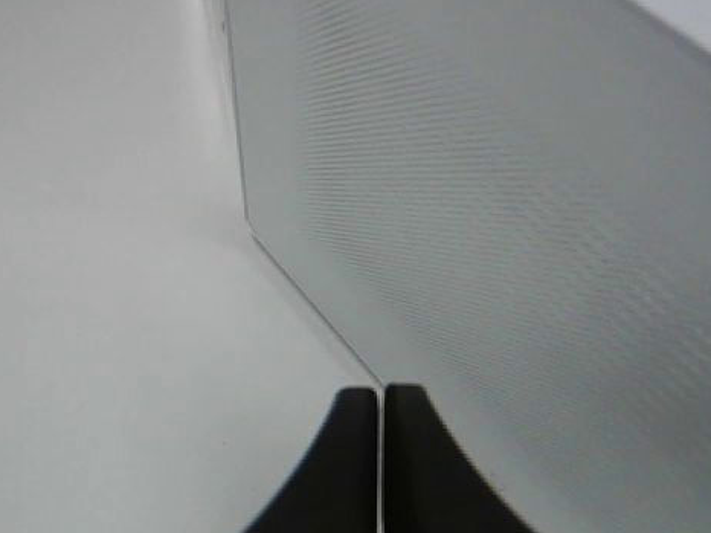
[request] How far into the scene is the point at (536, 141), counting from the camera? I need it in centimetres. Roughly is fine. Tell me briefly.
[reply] The camera is separated from the point at (536, 141) by 16 cm.
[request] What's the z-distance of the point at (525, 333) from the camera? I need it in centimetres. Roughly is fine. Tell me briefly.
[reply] The range from the camera to the point at (525, 333) is 20 cm.
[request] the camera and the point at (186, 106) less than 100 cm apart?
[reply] Yep.
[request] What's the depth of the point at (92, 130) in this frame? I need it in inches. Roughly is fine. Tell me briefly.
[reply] The range from the camera to the point at (92, 130) is 18 in.
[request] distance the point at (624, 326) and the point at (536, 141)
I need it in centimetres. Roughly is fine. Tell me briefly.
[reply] Measured in 3D, the distance from the point at (624, 326) to the point at (536, 141) is 5 cm.
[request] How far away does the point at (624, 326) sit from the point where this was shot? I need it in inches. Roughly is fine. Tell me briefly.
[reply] The z-distance from the camera to the point at (624, 326) is 7 in.
